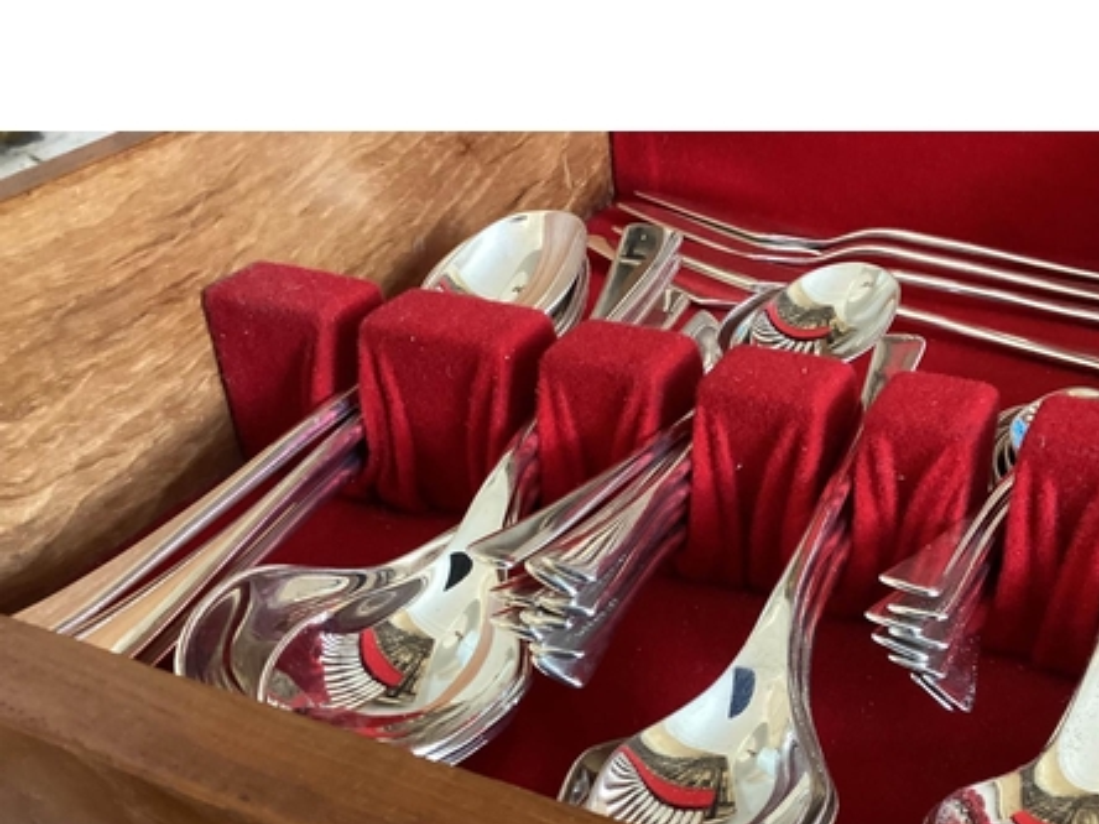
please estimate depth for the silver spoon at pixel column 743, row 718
41.2 cm

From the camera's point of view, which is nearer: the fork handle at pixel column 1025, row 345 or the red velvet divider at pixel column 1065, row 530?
the red velvet divider

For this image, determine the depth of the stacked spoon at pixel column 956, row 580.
41.9 cm

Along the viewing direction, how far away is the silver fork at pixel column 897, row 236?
64.2 cm

